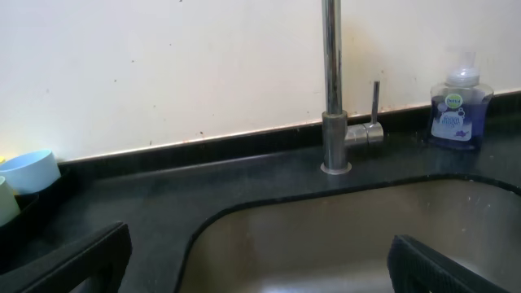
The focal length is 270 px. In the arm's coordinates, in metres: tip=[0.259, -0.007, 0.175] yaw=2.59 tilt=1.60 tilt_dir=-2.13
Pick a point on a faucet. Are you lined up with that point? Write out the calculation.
Faucet: at (330, 90)
Spot straight below the gripper: below the image
Error right in the image ≈ 0.089 m
Error up in the image ≈ 0.311 m
Image right, in the arm's axes = (cos(yaw), sin(yaw)) = (cos(2.59), sin(2.59)) = (-0.852, 0.524)
Image up, in the arm's axes = (-sin(yaw), cos(yaw)) = (-0.524, -0.852)
Move = error right × image right + error up × image up = 0.089 × (-0.852, 0.524) + 0.311 × (-0.524, -0.852) = (-0.239, -0.218) m
New position = tip + move = (0.259, -0.007) + (-0.239, -0.218) = (0.020, -0.225) m
Distance to move = √((-0.239)² + (-0.218)²) = 0.323 m
Lined up (within 0.02 m)? 0.323 ≥ 0.02, so no
